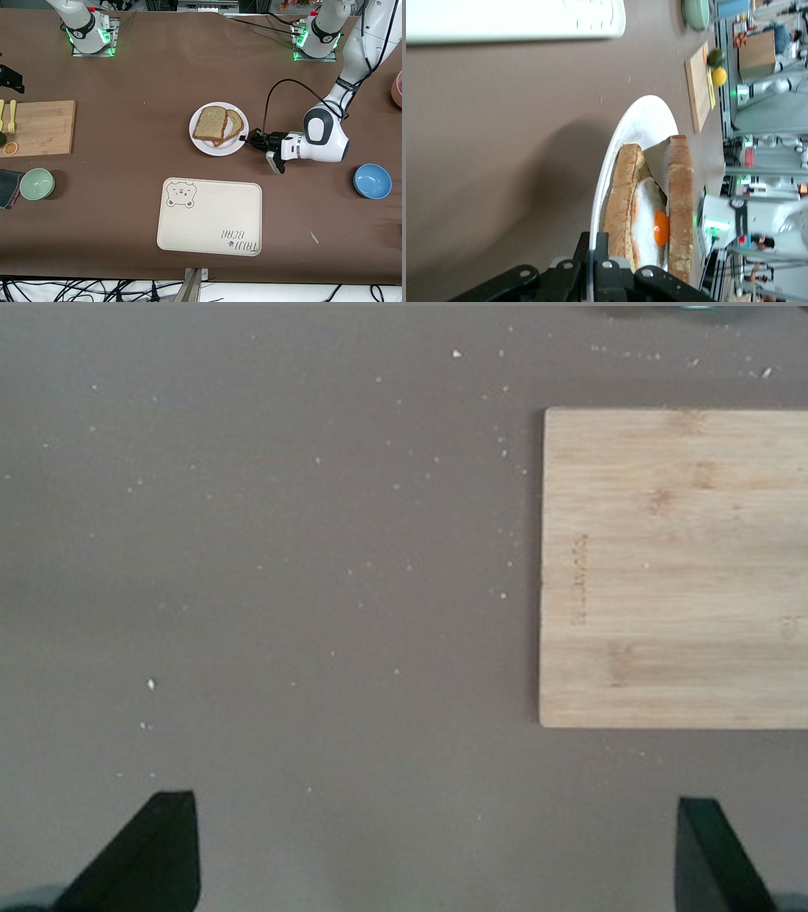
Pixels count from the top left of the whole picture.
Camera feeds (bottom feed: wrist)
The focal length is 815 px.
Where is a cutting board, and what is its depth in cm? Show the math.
Pixel: (777, 565)
Endpoints: (781, 728), (784, 411)
Apparent size = √((784 - 781)² + (728 - 411)²) = 317 px
Real size ≈ 23.7 cm
Distance = focal length × real size / apparent size = 815 × 23.7 / 317 = 60.9 cm
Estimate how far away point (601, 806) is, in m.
0.635
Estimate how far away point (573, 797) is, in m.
0.633
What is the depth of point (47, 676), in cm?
61.4
